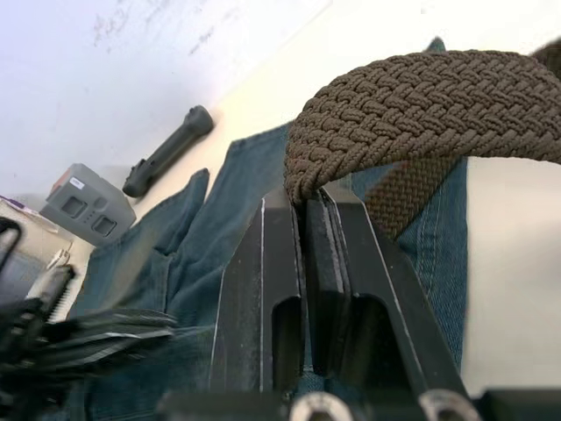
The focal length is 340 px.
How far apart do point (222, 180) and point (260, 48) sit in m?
0.345

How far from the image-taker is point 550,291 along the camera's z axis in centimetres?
13.7

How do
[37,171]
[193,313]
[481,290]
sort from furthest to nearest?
[37,171]
[193,313]
[481,290]

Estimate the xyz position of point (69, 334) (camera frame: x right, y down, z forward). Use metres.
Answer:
(-0.114, 0.070, 0.185)

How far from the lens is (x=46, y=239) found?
76.5 centimetres

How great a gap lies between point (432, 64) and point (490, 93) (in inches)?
0.57

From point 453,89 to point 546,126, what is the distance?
0.021m

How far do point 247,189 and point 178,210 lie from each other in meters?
0.146

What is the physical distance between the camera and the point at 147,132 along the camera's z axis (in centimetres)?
72.2

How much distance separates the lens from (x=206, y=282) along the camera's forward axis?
30.1cm

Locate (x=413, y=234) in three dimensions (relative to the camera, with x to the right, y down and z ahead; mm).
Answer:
(75, 16, 190)

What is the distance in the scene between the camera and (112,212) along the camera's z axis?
582 mm

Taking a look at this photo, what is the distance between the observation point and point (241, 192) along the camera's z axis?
378 millimetres

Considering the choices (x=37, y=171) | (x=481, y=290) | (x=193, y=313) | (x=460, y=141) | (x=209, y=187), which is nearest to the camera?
(x=460, y=141)

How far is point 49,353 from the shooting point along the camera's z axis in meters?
0.180

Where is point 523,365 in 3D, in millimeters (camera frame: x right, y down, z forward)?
(94, 61, 130)

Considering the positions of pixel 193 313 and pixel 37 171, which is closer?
pixel 193 313

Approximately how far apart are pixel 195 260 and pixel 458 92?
1.031ft

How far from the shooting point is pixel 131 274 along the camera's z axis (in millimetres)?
439

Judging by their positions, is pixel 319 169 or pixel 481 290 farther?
pixel 481 290

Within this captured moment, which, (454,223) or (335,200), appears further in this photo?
(454,223)

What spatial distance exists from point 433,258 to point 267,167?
0.234m

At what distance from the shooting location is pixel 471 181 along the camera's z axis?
190 mm
